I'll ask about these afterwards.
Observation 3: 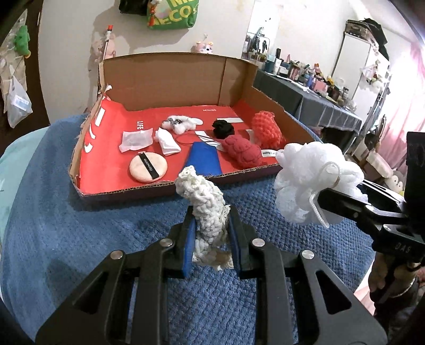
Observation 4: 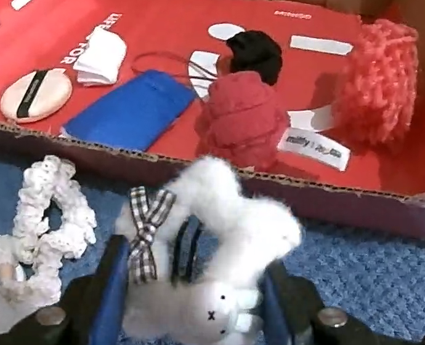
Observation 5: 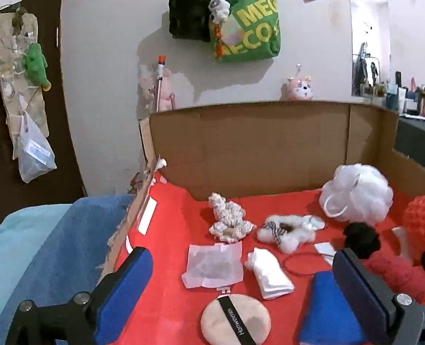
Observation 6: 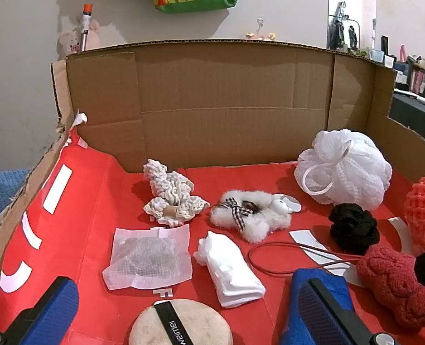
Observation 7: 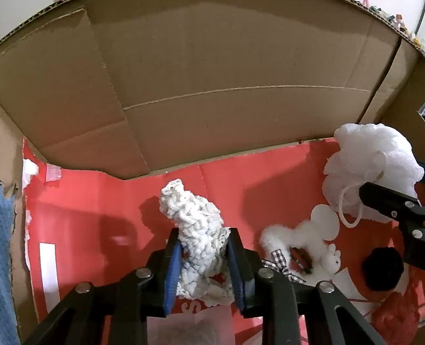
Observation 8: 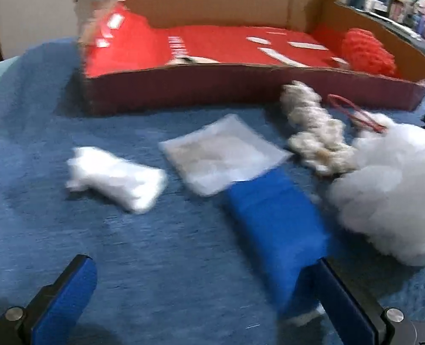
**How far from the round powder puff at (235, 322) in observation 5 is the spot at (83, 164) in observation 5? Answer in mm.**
1539 mm

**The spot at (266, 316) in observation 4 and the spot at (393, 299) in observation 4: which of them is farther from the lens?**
The spot at (393, 299) in observation 4

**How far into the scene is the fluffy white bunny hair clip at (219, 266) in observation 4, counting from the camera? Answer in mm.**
105 mm

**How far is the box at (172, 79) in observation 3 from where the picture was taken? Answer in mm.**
323 mm

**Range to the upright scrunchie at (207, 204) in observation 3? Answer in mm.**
104 mm

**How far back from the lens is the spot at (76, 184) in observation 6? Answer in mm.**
213 mm

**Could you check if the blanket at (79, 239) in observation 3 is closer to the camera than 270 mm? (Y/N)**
Y

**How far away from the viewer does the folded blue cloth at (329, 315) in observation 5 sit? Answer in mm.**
132 mm

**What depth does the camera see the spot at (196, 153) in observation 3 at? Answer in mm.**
241 mm

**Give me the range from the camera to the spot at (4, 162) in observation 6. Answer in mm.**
1182 mm

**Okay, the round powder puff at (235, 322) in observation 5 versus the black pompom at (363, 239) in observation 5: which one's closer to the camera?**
The round powder puff

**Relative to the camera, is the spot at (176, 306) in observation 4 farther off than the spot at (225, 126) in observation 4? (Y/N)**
N

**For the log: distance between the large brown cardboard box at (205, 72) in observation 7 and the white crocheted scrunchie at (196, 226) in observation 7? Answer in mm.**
82 mm

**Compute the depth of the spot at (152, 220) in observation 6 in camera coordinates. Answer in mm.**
225 mm

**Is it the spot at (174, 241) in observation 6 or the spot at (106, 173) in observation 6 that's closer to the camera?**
The spot at (174, 241) in observation 6

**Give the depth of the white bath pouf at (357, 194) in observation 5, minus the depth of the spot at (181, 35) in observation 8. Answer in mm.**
-116 mm

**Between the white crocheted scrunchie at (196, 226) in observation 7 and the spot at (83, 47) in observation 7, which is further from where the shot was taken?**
The white crocheted scrunchie at (196, 226) in observation 7

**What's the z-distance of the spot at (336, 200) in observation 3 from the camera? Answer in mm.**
102 mm

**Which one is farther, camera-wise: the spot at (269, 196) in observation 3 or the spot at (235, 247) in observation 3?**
The spot at (269, 196) in observation 3

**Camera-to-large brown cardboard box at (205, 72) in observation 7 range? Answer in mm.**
98 mm

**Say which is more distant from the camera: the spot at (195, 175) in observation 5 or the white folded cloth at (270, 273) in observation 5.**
The spot at (195, 175) in observation 5

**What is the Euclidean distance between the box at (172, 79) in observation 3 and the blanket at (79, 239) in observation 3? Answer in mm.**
349 mm

